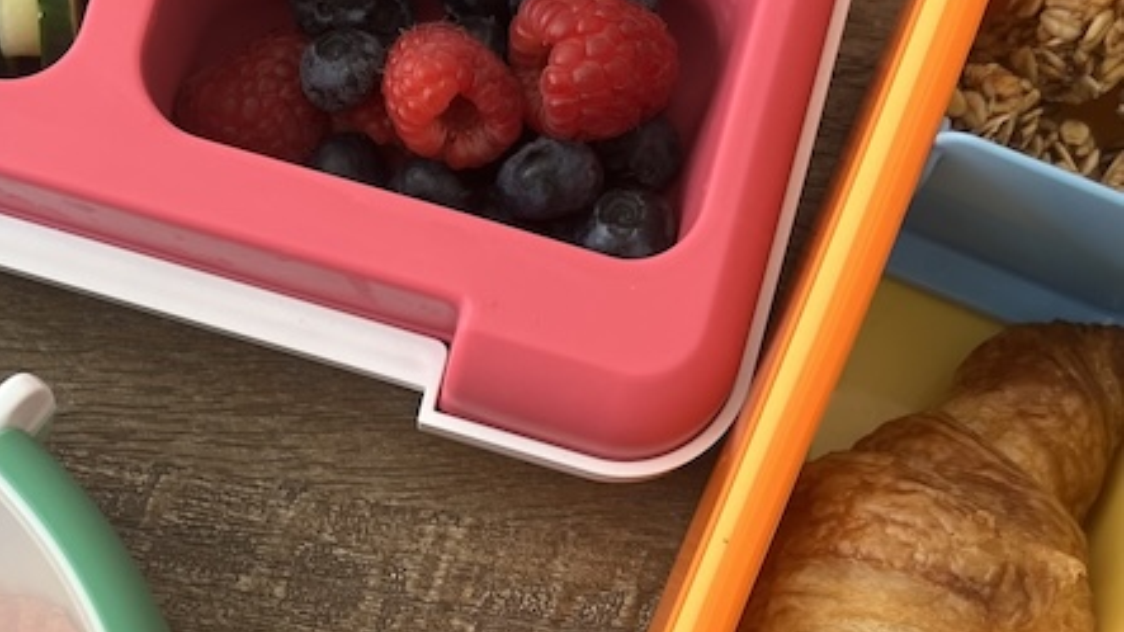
[request] Depth of the raspberry at (592, 62) from the viewer?
[reply] 33.9 cm
[request] What's the distance from my viewpoint to the blueberry at (549, 178)?
[reply] 34.6 cm
[request] Set the gripper width for the blueberry at (549, 178): how wide is it?
[reply] 1.6 cm
